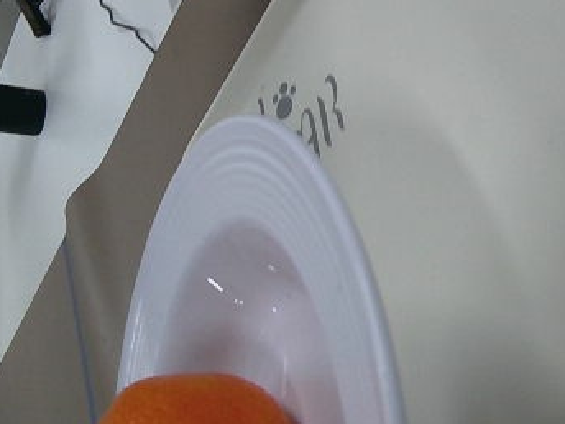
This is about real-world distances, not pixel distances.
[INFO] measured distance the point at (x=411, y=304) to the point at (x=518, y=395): 6 centimeters.
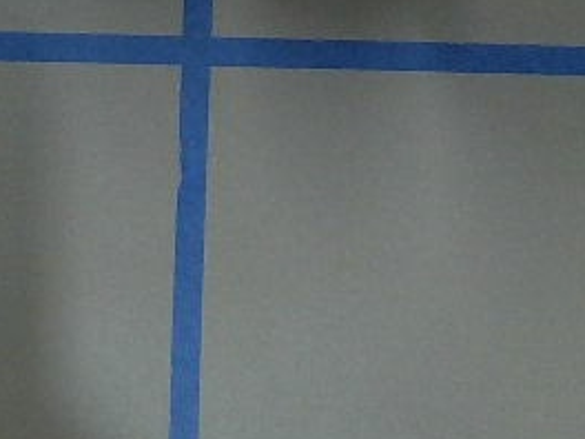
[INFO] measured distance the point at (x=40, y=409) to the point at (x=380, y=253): 13 centimeters.
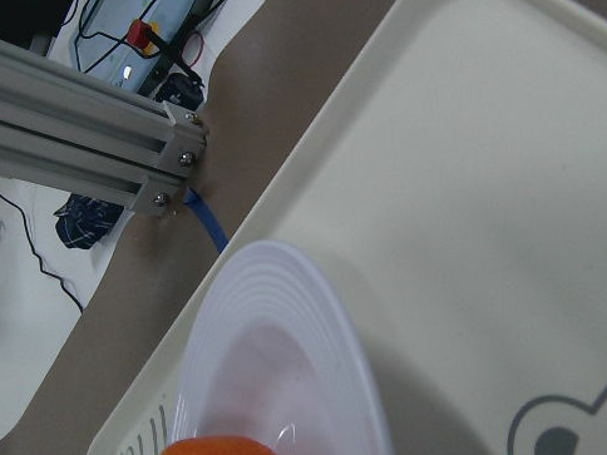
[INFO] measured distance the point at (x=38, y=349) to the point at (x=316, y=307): 71 centimeters.
